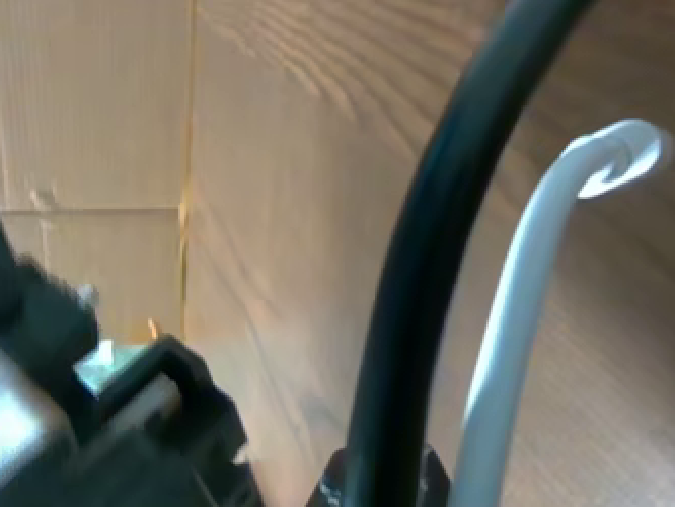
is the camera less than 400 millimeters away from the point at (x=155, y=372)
yep
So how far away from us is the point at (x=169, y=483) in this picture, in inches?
5.8 inches
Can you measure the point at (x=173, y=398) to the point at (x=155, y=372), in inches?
0.3 inches
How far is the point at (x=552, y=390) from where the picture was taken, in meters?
0.233 meters
